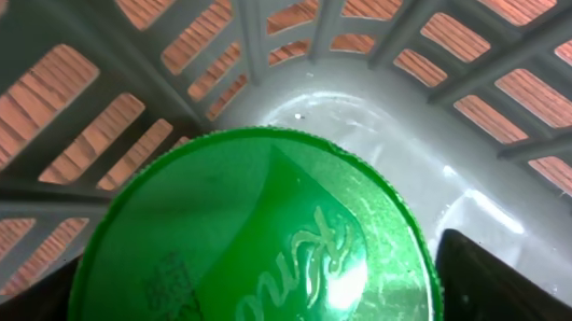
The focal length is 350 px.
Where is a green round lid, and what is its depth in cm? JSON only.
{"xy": [259, 229], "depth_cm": 6.5}
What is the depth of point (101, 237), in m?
0.063
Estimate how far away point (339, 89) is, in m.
0.149
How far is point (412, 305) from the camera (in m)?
0.064
